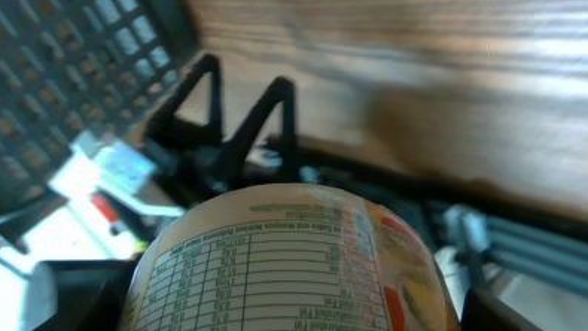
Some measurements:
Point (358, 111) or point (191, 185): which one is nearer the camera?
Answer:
Point (191, 185)
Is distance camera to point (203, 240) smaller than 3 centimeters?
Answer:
No
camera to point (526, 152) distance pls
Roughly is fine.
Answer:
Approx. 30 centimeters
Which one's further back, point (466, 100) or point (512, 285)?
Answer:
Point (512, 285)
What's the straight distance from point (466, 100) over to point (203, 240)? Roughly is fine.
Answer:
Approx. 27 centimeters
